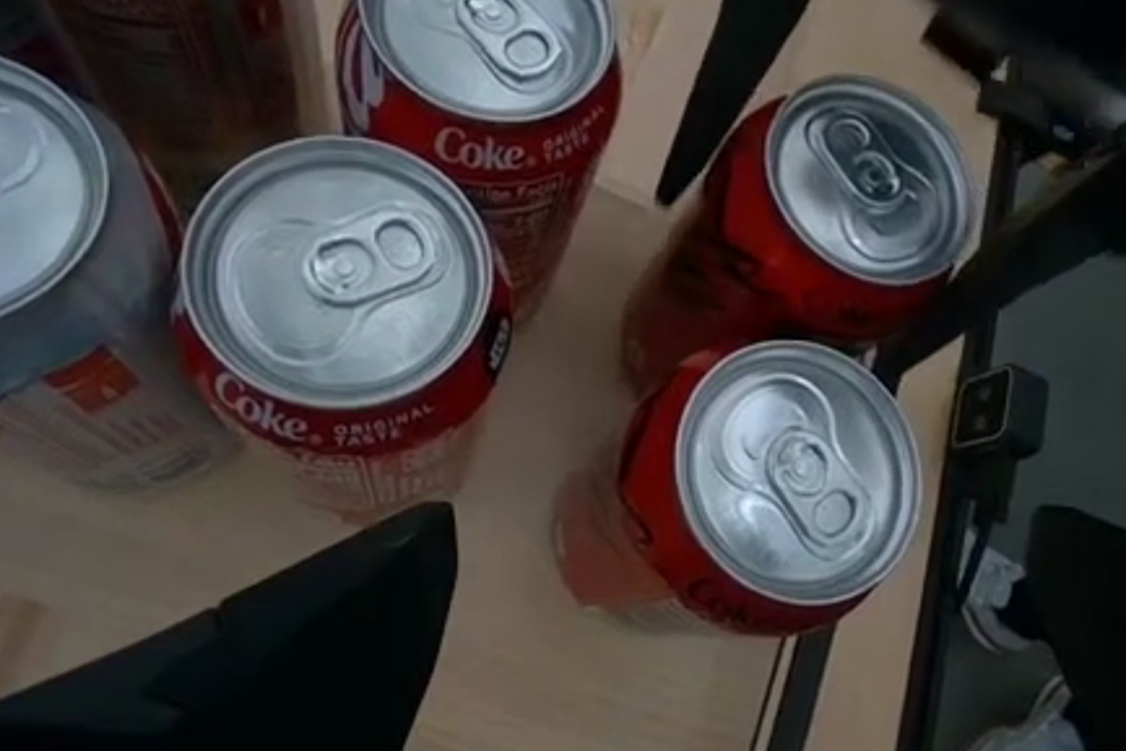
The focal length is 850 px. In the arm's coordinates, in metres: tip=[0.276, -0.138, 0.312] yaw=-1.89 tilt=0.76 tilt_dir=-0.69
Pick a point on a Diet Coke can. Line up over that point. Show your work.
Diet Coke can: pixel (734, 521)
Spot straight below the gripper: (533, 637)
Error right in the image ≈ 0.017 m
Error up in the image ≈ 0.014 m
Image right, in the arm's axes = (cos(yaw), sin(yaw)) = (cos(-1.89), sin(-1.89)) = (-0.314, -0.949)
Image up, in the arm's axes = (-sin(yaw), cos(yaw)) = (0.949, -0.314)
Move = error right × image right + error up × image up = 0.017 × (-0.314, -0.949) + 0.014 × (0.949, -0.314) = (0.008, -0.021) m
Goal = tip + move = (0.276, -0.138) + (0.008, -0.021) = (0.284, -0.159) m
Distance to move = √(0.008² + (-0.021)²) = 0.022 m
Lined up before the move (within 0.02 m)? 0.022 ≥ 0.02, so no
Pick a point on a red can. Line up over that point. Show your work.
Red can: pixel (820, 237)
Spot straight below the gripper: (533, 637)
Error right in the image ≈ 0.039 m
Error up in the image ≈ 0.079 m
Image right, in the arm's axes = (cos(yaw), sin(yaw)) = (cos(-1.89), sin(-1.89)) = (-0.314, -0.949)
Image up, in the arm's axes = (-sin(yaw), cos(yaw)) = (0.949, -0.314)
Move = error right × image right + error up × image up = 0.039 × (-0.314, -0.949) + 0.079 × (0.949, -0.314) = (0.063, -0.062) m
Goal = tip + move = (0.276, -0.138) + (0.063, -0.062) = (0.339, -0.200) m
Distance to move = √(0.063² + (-0.062)²) = 0.088 m
Lined up before the move (within 0.02 m)? 0.088 ≥ 0.02, so no
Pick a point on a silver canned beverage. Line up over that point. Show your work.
Silver canned beverage: pixel (341, 323)
Spot straight below the gripper: (533, 637)
Error right in the image ≈ -0.057 m
Error up in the image ≈ 0.046 m
Image right, in the arm's axes = (cos(yaw), sin(yaw)) = (cos(-1.89), sin(-1.89)) = (-0.314, -0.949)
Image up, in the arm's axes = (-sin(yaw), cos(yaw)) = (0.949, -0.314)
Move = error right × image right + error up × image up = -0.057 × (-0.314, -0.949) + 0.046 × (0.949, -0.314) = (0.062, 0.040) m
Goal = tip + move = (0.276, -0.138) + (0.062, 0.040) = (0.338, -0.098) m
Distance to move = √(0.062² + 0.040²) = 0.074 m
Lined up before the move (within 0.02 m)? 0.074 ≥ 0.02, so no
